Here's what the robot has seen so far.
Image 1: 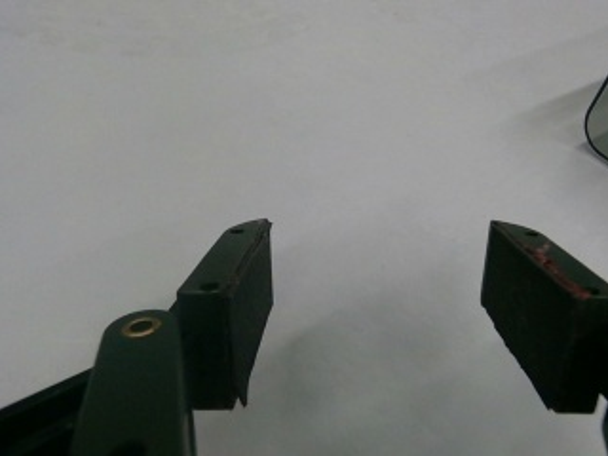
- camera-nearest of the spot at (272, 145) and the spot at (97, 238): the spot at (97, 238)
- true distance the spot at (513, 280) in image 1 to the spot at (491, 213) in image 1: 8 cm
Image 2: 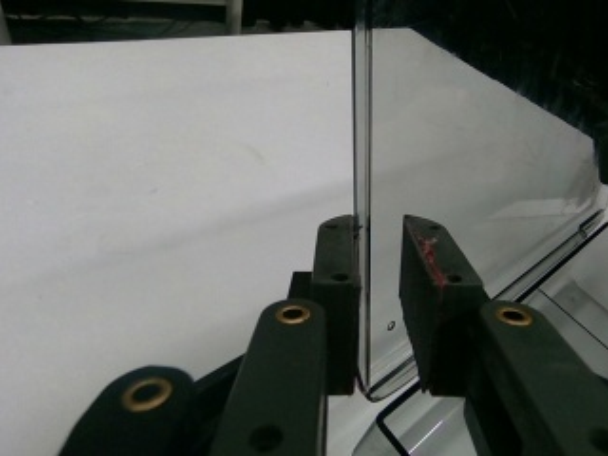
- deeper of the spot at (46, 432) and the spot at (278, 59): the spot at (278, 59)
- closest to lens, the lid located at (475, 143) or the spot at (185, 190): the lid located at (475, 143)
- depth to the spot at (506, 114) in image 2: 14 cm
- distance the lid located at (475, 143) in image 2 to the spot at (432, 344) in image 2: 8 cm
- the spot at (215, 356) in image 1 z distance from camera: 7 cm
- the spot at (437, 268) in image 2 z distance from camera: 8 cm
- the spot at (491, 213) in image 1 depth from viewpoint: 15 cm
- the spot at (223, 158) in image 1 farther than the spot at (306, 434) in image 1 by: 6 cm
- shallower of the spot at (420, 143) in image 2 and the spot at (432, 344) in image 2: the spot at (432, 344) in image 2
